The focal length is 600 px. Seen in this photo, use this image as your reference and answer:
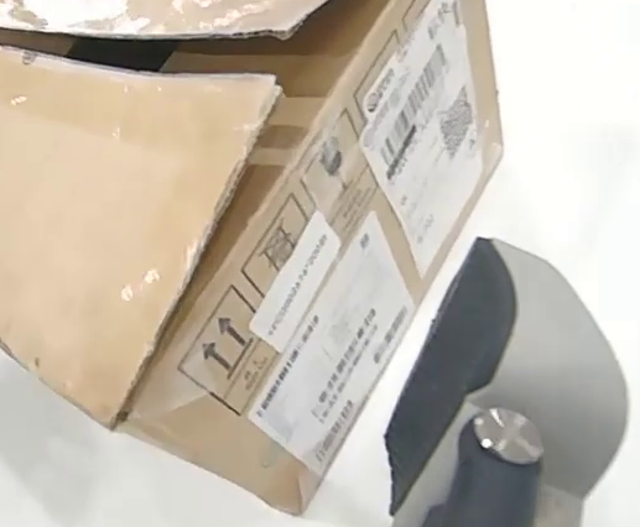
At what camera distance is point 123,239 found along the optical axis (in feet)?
0.606

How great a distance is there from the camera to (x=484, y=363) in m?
0.089

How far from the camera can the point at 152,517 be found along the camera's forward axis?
0.328 meters

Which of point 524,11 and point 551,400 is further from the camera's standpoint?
point 524,11

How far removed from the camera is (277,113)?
0.211 m

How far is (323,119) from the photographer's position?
0.667ft

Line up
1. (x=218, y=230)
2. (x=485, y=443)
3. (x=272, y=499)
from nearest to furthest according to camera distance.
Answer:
(x=485, y=443)
(x=218, y=230)
(x=272, y=499)

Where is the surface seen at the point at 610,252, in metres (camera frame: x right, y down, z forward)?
(0.137, -0.004, 0.317)

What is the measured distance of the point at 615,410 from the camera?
0.089 metres

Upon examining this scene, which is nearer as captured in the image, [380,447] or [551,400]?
[551,400]

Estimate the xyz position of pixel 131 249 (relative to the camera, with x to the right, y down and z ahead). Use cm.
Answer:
(-5.9, -0.2, 18.2)

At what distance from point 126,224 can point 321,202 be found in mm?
71

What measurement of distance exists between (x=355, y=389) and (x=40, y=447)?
21.6 cm

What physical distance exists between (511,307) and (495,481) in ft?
0.079

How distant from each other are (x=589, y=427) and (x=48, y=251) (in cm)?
17.4

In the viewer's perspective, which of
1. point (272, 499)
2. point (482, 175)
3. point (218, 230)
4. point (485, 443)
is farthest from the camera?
point (482, 175)

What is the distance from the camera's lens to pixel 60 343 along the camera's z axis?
0.611 ft

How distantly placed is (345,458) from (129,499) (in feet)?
0.419

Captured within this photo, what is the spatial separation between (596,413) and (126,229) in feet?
0.460

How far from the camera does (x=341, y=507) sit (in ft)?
0.992

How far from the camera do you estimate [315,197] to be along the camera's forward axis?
0.708ft

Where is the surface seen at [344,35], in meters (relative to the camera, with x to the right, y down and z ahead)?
(0.009, -0.081, 0.218)

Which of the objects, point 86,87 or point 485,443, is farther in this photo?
point 86,87
